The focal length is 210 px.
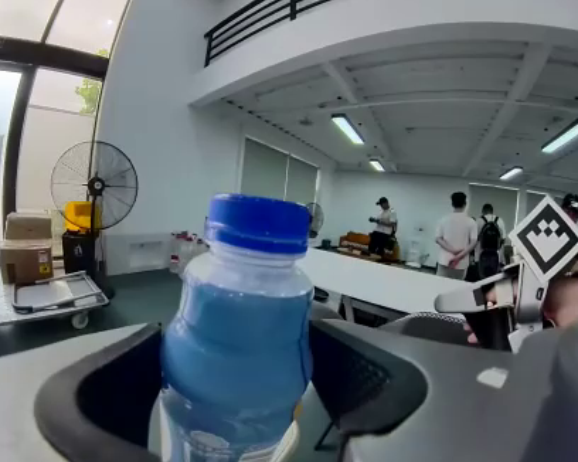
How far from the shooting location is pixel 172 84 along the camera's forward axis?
7.604 feet

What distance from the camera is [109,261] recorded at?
6.397ft

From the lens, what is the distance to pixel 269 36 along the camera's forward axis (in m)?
1.742

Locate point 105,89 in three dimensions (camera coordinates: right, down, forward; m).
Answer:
(-2.065, -1.693, 1.619)

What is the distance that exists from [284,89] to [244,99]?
0.756 m

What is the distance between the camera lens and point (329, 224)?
7.626 meters

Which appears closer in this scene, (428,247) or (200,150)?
(200,150)

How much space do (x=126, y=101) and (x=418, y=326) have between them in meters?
3.226

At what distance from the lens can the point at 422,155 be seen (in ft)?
16.220

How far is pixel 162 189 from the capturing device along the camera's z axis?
2.511m

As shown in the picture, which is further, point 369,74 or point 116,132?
point 369,74

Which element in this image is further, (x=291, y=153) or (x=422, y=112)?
(x=291, y=153)

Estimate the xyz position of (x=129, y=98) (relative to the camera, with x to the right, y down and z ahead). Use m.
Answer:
(-1.893, -1.672, 1.892)

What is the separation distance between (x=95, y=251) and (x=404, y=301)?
2605 mm

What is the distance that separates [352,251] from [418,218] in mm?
2733

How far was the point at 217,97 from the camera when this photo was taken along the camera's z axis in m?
2.414

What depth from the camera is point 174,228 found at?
2.765 metres
